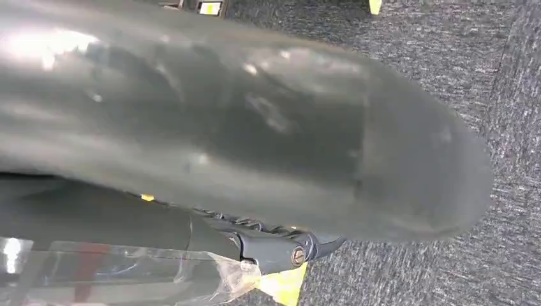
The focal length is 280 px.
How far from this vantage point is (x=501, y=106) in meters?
0.622

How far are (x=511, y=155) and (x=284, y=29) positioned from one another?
712 millimetres

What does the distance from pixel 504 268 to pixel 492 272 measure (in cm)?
2.5

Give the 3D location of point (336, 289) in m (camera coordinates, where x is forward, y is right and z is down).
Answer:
(0.747, 0.178, 0.366)

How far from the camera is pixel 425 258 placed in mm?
662

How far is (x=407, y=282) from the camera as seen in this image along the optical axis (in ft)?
2.206

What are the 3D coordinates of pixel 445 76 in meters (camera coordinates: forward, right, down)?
(0.679, 0.434, -0.196)

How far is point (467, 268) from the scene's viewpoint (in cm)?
62.3

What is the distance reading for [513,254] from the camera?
591 mm

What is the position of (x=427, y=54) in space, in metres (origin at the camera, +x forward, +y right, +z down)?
(0.701, 0.400, -0.258)

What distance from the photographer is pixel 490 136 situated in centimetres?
63.0

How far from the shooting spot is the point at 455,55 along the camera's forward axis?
2.206ft

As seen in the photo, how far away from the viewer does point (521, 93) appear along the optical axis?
0.608 m

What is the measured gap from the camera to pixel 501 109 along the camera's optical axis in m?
0.622

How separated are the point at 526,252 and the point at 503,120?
29.0cm

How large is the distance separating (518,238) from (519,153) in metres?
0.186

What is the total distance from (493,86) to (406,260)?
1.511 ft

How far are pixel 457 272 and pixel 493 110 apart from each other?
1.258 feet
